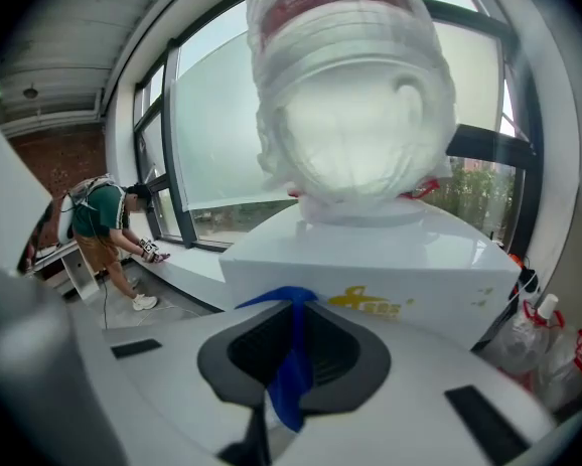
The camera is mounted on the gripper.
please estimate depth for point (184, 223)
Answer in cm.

Around 131.3cm.

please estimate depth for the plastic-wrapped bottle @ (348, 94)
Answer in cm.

Around 8.9cm.

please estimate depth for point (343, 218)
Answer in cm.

Around 16.0cm.

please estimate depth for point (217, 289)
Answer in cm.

Around 90.8cm.

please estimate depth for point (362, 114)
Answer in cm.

Around 9.4cm.

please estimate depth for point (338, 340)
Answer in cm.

Around 6.5cm.

